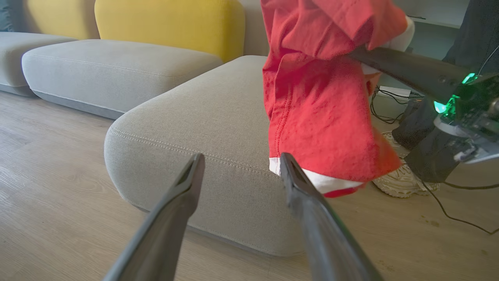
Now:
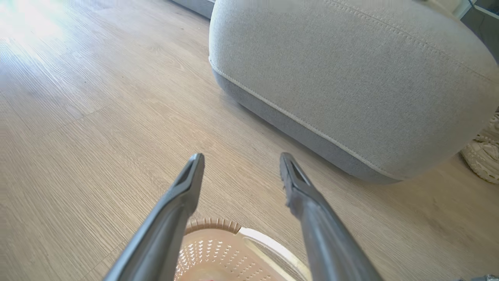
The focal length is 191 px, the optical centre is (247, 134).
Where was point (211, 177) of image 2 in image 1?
out of view
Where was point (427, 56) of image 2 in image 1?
[253, 176]
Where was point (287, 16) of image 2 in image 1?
[154, 162]
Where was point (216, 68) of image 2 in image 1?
[123, 197]
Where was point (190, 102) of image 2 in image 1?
[111, 228]
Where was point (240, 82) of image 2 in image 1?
[145, 205]
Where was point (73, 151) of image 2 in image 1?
out of view
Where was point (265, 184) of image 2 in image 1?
out of view
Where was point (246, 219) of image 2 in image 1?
out of view
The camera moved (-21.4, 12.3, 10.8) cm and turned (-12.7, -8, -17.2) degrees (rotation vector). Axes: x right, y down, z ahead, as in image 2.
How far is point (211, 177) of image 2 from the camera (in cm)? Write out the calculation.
In image 1: out of view, so can't triangulate
Depth ≈ 42.3 cm
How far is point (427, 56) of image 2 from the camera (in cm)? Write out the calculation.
In image 1: (253, 176)
Lens distortion: too large to triangulate
Depth ≈ 26.8 cm
